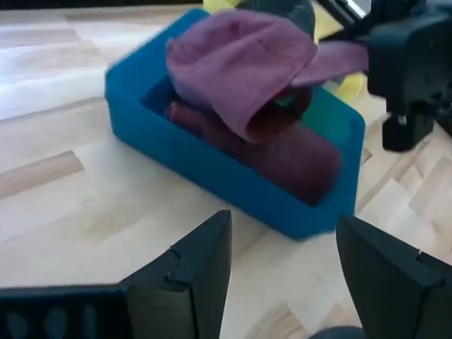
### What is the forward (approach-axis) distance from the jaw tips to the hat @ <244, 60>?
138mm.

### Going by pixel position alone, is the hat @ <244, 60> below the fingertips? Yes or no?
No.

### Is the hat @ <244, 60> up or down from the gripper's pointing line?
Up.

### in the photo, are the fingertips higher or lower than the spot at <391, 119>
Lower.

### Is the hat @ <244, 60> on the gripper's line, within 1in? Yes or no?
No.

